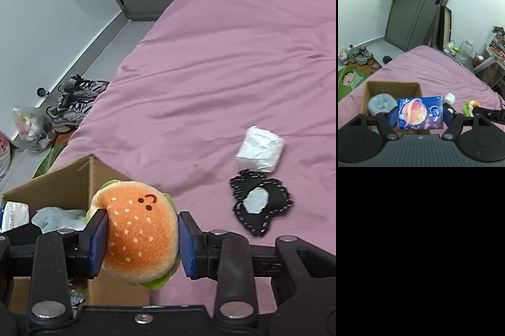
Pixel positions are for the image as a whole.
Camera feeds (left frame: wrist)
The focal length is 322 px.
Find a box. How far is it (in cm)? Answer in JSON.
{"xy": [62, 184], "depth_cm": 35.5}
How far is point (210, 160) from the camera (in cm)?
35.8
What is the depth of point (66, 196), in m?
0.370
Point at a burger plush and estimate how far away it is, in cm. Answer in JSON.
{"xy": [138, 235], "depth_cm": 12.8}
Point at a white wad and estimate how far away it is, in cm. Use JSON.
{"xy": [259, 149], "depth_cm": 31.1}
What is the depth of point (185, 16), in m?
0.564
